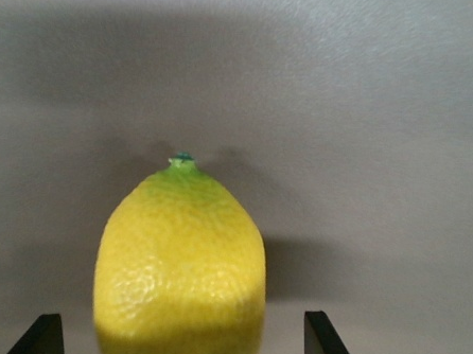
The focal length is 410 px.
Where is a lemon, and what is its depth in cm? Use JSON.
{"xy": [179, 285], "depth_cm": 11.9}
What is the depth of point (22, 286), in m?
0.191
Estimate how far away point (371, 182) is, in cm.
16.8
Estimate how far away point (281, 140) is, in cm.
16.4
